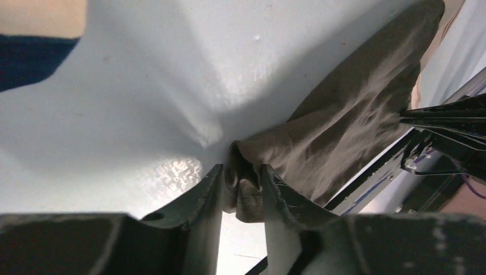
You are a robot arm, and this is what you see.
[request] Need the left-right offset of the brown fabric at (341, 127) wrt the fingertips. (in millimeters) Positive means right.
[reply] 84
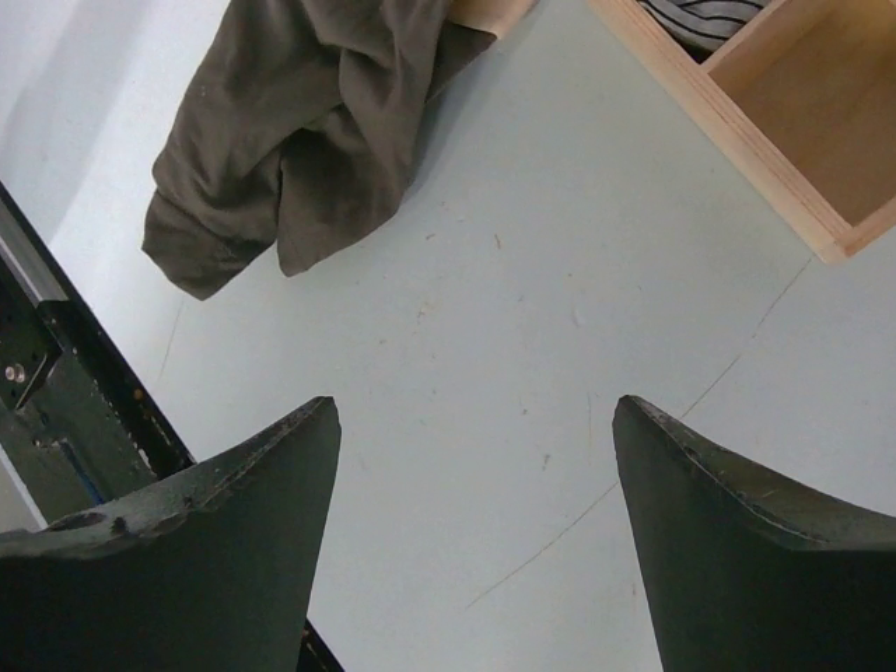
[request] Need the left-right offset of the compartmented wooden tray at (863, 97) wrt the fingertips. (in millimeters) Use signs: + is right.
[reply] 150
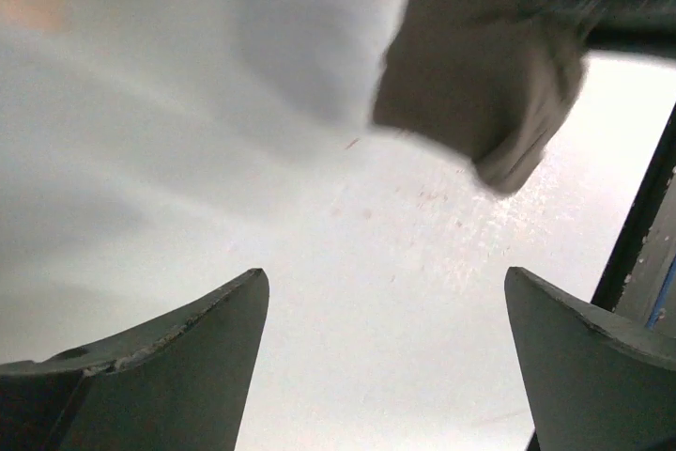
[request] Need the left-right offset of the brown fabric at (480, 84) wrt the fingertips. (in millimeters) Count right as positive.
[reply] 33
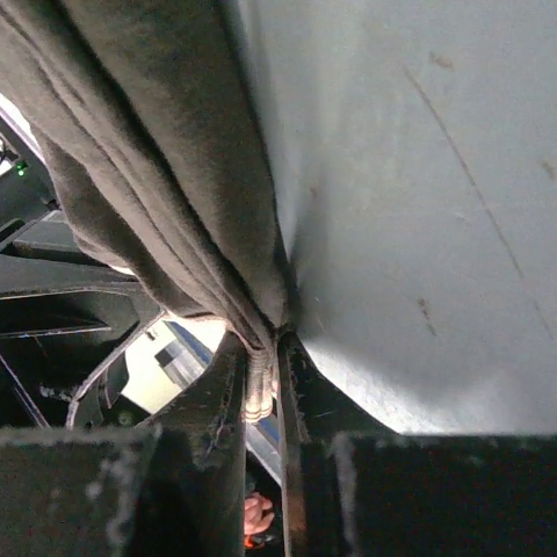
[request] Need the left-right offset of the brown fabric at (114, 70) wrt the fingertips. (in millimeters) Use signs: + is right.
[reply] -24
